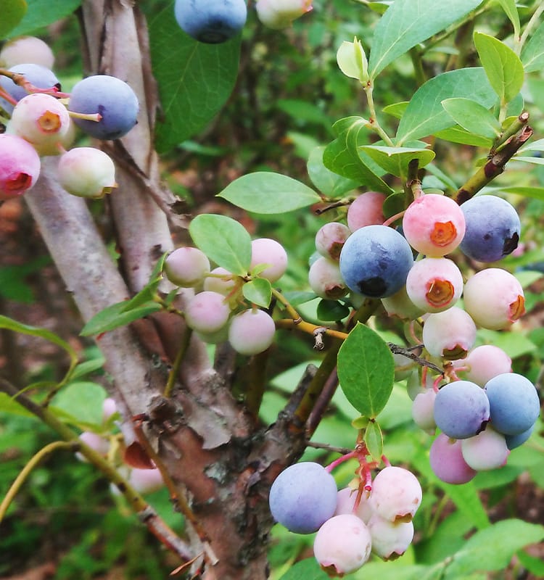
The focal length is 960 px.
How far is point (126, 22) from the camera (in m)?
0.27
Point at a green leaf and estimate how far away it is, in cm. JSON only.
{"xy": [268, 193], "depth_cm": 24.8}
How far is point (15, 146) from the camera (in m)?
0.21
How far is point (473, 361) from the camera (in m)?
0.23
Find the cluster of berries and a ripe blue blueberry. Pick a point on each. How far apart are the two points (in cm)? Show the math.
Cluster of berries: at (347, 513), depth: about 21.4 cm
Ripe blue blueberry: at (376, 261), depth: about 20.1 cm
Difference across the image: about 5.6 cm
Depth difference = 21.4 - 20.1 = 1.3 cm
Straight-line distance = sqrt(difference across the image^2 + depth difference^2) = sqrt(5.6^2 + 1.3^2) = 5.7 cm
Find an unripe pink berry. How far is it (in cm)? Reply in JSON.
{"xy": [434, 225], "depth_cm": 19.6}
